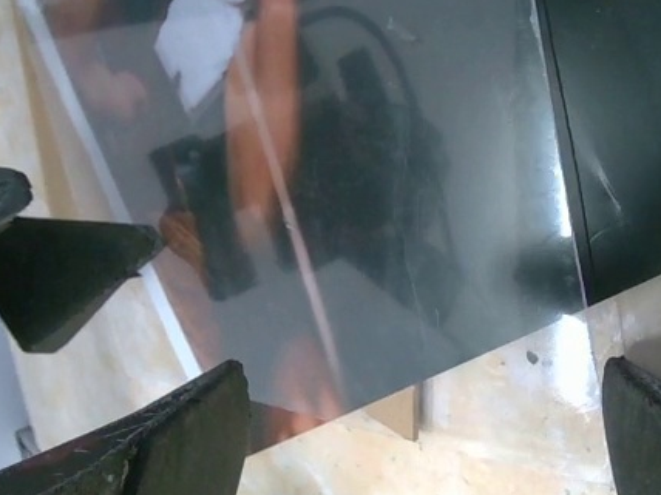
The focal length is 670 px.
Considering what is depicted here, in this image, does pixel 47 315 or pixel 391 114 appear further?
pixel 47 315

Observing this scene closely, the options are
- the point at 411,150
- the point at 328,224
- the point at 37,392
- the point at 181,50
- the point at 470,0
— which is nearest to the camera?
the point at 470,0

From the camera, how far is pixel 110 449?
97 millimetres

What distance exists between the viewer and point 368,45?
6.95 inches

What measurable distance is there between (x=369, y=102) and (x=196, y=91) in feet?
0.31

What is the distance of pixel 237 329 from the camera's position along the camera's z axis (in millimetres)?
274

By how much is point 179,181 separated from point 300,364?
0.305 ft

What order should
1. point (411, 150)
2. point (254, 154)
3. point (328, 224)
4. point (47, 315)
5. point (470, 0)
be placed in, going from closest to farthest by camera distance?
point (470, 0) → point (411, 150) → point (328, 224) → point (254, 154) → point (47, 315)

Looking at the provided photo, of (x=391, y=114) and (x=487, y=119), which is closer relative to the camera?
(x=487, y=119)

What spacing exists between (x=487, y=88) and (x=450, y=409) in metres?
0.09

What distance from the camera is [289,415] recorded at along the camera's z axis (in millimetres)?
258

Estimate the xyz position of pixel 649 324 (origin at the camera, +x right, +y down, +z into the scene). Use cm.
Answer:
(6.7, 1.6, 13.1)

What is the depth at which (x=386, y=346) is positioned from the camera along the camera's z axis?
19.9cm

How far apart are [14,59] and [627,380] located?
1.339 ft

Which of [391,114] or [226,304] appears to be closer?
[391,114]

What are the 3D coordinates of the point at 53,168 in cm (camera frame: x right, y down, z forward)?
(-15.0, -4.3, 40.0)

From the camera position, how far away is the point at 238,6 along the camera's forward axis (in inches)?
8.69

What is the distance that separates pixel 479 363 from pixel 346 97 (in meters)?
0.08

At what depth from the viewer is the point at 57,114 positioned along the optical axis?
0.37 m

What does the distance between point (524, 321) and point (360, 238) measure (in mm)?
60

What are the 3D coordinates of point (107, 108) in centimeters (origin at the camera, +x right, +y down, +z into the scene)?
(-9.8, -6.2, 32.2)

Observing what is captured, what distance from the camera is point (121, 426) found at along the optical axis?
0.11 meters

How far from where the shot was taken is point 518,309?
0.16 meters
